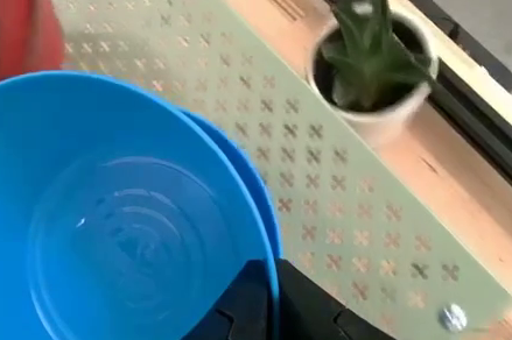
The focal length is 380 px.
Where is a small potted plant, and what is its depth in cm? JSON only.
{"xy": [373, 58], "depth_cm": 22.1}
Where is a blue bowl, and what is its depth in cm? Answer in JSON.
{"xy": [78, 233], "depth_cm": 14.5}
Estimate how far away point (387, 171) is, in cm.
16.0
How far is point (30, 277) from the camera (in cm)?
14.2
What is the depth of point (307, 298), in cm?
7.8
